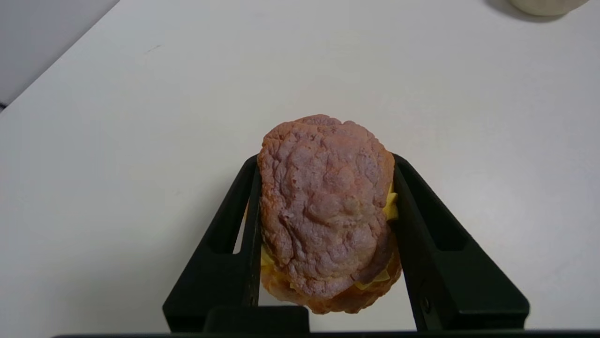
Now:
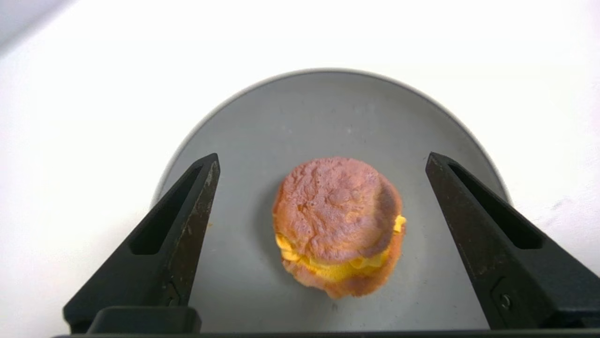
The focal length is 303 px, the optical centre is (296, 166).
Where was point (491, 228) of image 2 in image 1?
on the gripper
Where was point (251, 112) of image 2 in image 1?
out of view
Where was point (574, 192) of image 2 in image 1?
out of view
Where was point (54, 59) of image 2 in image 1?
out of view
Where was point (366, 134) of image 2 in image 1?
out of view
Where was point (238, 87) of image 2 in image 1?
out of view
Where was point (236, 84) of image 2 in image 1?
out of view
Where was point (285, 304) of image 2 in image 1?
out of view
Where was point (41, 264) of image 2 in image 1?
out of view
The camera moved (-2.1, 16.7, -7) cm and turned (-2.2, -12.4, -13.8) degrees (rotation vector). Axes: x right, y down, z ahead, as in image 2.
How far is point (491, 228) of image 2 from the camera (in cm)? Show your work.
Same point in image 1: it moves with the camera, so can't triangulate
Depth by eye ~ 8.3 cm
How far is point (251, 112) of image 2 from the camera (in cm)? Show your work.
Same point in image 1: out of view, so can't triangulate
Depth by eye ~ 23.3 cm
